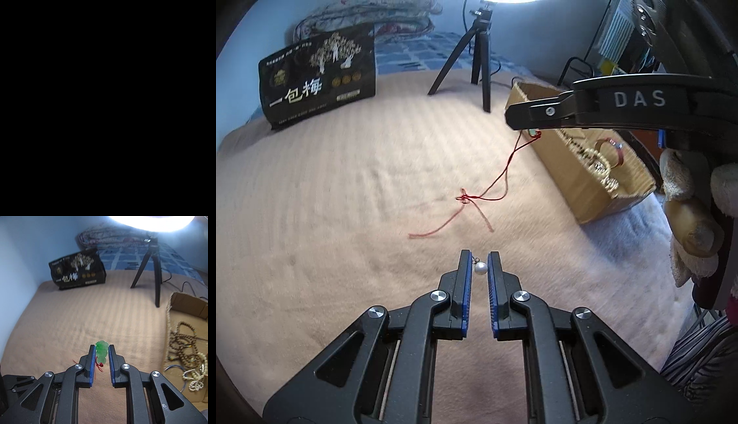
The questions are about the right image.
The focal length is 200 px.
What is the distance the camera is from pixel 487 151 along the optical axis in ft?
0.885

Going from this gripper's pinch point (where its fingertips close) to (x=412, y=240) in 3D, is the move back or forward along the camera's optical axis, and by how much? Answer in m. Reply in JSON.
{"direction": "forward", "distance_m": 0.046}

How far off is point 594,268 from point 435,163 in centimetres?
22.7

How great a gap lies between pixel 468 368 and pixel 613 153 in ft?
1.293

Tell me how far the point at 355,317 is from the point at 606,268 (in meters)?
0.271

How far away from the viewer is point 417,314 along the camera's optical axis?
6.5 cm

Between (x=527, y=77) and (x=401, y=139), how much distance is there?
0.510 meters

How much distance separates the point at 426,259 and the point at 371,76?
0.342 metres

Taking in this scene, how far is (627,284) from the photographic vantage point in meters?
0.191

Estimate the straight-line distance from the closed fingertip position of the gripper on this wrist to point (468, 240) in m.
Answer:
0.058

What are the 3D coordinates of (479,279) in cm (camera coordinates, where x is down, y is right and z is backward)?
(6.5, 0.2, -16.9)

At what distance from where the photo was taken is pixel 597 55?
1329mm

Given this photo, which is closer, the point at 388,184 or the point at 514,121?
the point at 514,121

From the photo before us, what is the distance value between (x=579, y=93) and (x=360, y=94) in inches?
15.16

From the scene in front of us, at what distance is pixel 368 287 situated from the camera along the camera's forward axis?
0.142 m

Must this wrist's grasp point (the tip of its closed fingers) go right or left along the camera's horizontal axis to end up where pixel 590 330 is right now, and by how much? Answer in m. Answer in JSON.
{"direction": "right", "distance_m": 0.041}

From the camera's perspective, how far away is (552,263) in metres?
0.191

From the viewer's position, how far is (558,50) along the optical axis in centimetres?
148.9

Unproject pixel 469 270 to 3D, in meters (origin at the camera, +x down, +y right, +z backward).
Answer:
(0.034, -0.004, -0.101)

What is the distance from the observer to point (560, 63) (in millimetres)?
1640

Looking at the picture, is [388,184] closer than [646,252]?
Yes

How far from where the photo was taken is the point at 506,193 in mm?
232

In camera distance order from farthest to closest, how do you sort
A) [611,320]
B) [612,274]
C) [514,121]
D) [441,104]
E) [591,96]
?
[441,104] > [612,274] > [611,320] > [514,121] > [591,96]

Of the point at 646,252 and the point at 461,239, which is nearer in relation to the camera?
the point at 461,239

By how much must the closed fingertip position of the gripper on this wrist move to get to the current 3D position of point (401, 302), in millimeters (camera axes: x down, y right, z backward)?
(45, -62, -12)

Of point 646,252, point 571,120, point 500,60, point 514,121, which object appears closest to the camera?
point 571,120

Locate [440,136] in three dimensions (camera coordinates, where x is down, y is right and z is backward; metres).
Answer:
(-0.098, -0.053, -0.269)
